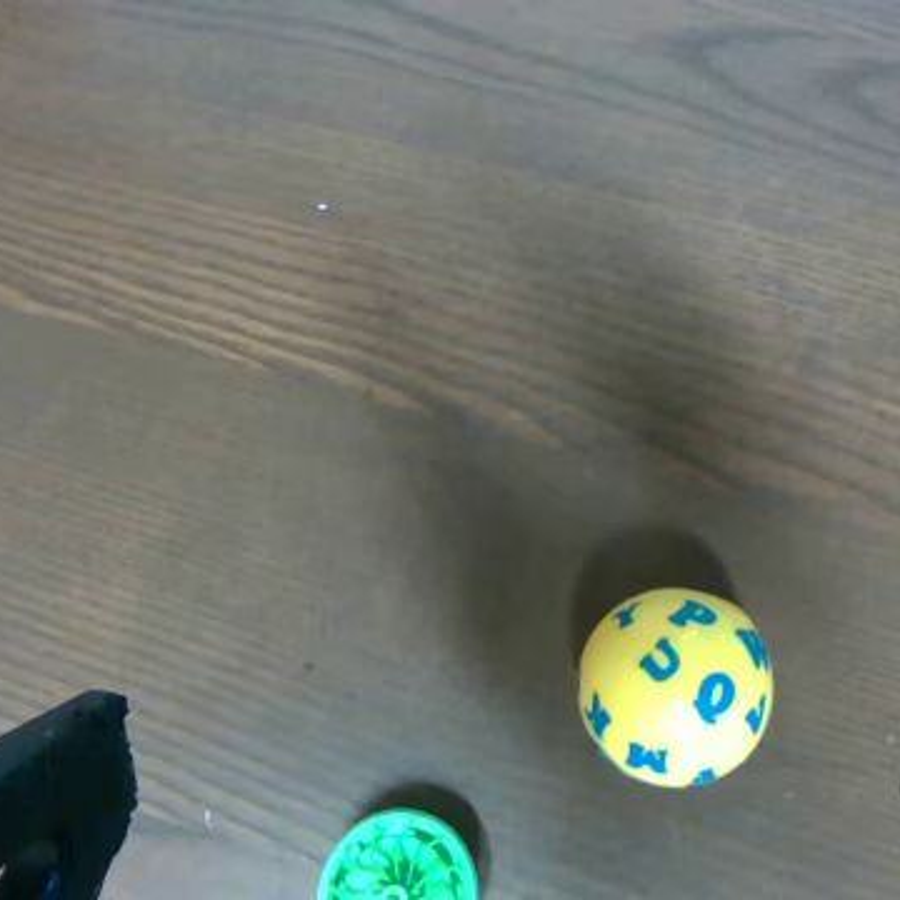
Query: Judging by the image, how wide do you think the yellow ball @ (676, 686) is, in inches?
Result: About 2.5 in
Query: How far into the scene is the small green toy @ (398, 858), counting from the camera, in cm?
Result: About 26.5 cm
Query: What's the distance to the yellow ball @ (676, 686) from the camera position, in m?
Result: About 0.250 m
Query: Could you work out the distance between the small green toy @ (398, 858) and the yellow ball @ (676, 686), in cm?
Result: About 10.8 cm
